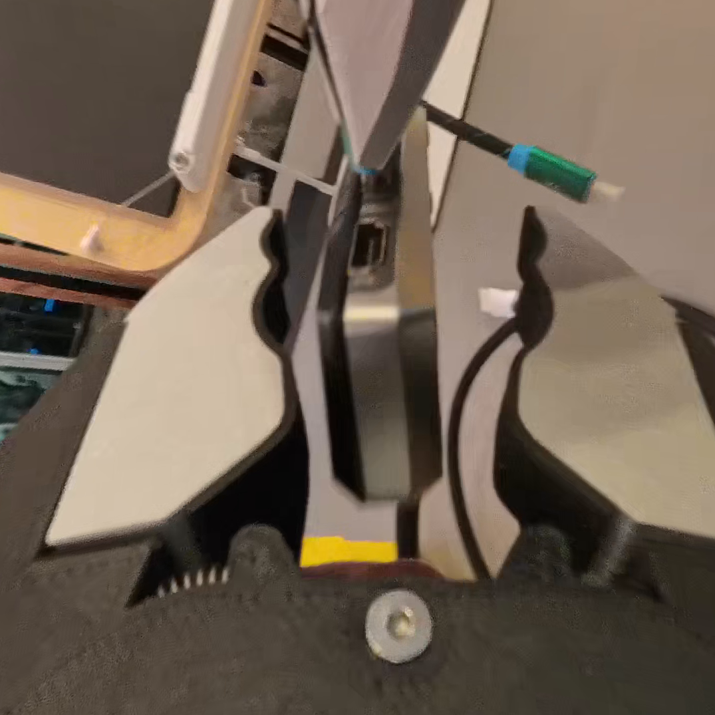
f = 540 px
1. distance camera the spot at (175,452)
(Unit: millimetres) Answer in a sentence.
The spot at (175,452) has a depth from the camera of 75 millimetres.
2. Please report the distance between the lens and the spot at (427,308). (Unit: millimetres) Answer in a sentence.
The range from the camera to the spot at (427,308) is 77 millimetres.
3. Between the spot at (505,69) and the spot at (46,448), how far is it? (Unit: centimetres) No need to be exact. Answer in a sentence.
The real-world distance between the spot at (46,448) and the spot at (505,69) is approximately 37 centimetres.
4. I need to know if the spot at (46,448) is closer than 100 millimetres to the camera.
Yes.
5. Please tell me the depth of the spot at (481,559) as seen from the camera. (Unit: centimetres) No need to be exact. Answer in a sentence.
The estimated depth of the spot at (481,559) from the camera is 32 centimetres.
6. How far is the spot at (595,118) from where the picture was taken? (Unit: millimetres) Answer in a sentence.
In camera coordinates, the spot at (595,118) has a depth of 275 millimetres.
